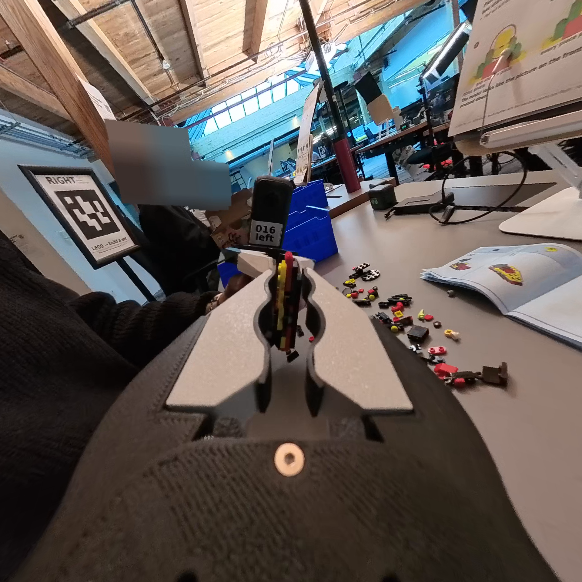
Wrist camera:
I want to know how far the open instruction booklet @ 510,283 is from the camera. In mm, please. around 256 mm
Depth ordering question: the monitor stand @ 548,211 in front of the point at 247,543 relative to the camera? no
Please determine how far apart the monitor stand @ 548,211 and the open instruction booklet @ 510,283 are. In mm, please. around 218 mm
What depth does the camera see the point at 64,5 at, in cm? around 245.5 cm
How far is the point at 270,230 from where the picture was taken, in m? around 0.302 m
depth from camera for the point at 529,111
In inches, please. around 10.7 in
